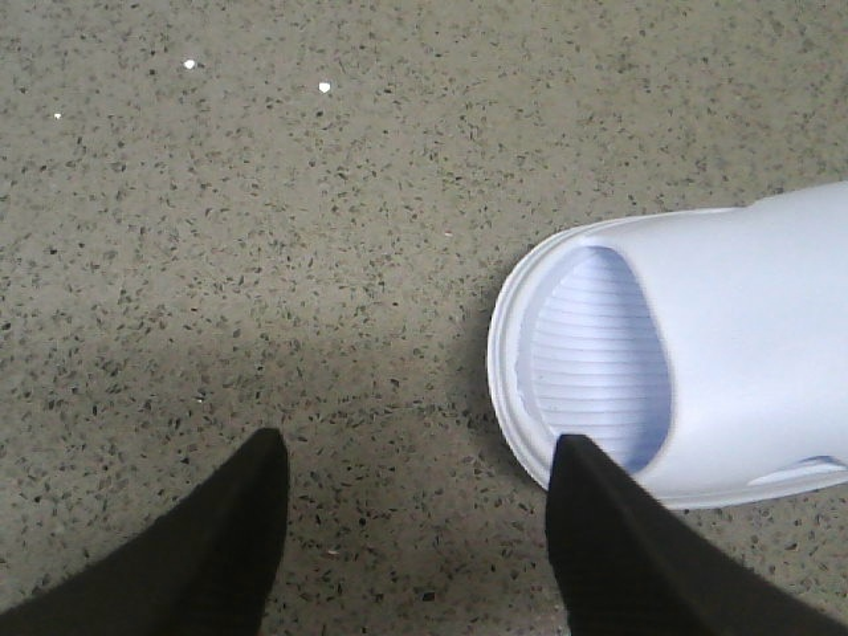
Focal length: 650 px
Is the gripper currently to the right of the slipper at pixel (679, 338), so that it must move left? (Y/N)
N
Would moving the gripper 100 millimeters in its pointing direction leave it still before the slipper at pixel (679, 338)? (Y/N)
N
